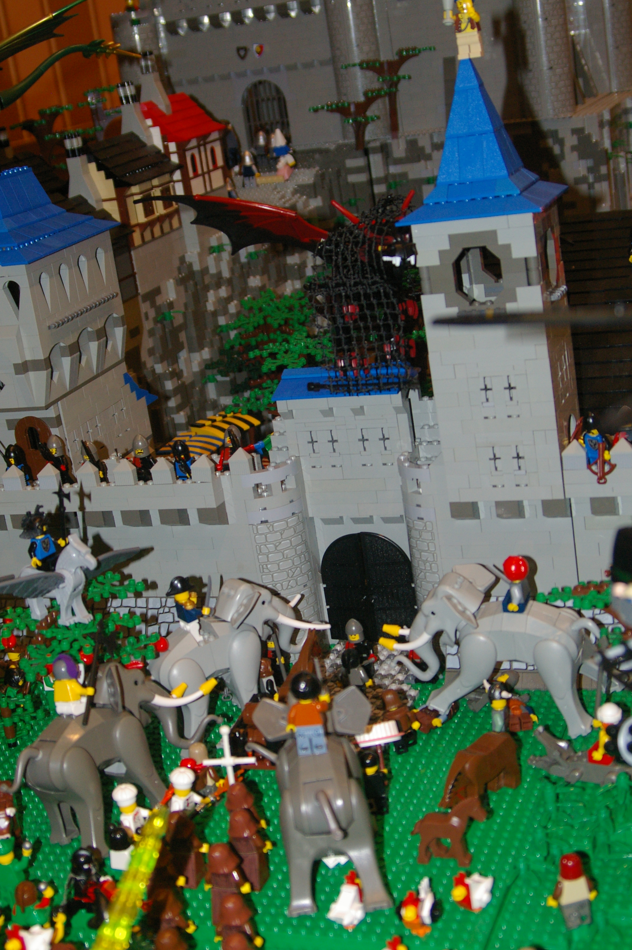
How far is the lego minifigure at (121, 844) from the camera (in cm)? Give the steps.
Opposite edges: (120, 825), (122, 871)
Actual size ≈ 2.7 cm
Apparent size = √((122 − 120)² + (871 − 825)²) = 46 px
Focal length ≈ 1500 px
Depth = focal length × actual size / apparent size = 1500 × 2.7 / 46 = 88.0 cm
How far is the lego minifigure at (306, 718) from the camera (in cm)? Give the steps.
Opposite edges: (310, 673), (306, 756)
Actual size ≈ 4.7 cm
Apparent size = √((310 − 306)² + (756 − 673)²) = 83 px
Depth = focal length × actual size / apparent size = 1500 × 4.7 / 83 = 84.9 cm
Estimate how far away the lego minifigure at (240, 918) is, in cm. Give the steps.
Opposite edges: (239, 894), (239, 949)
Actual size ≈ 2.9 cm
Apparent size = 949 − 894 = 55 px
Depth = focal length × actual size / apparent size = 1500 × 2.9 / 55 = 79.1 cm
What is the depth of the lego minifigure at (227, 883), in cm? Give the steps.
Opposite edges: (225, 843), (216, 927)
Actual size ≈ 4.7 cm
Apparent size = √((225 − 216)² + (927 − 843)²) = 84 px
Depth = focal length × actual size / apparent size = 1500 × 4.7 / 84 = 83.9 cm
